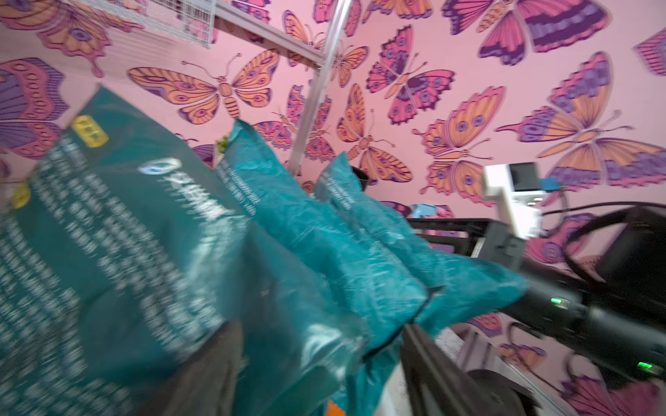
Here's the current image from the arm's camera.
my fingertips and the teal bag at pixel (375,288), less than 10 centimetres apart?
Yes

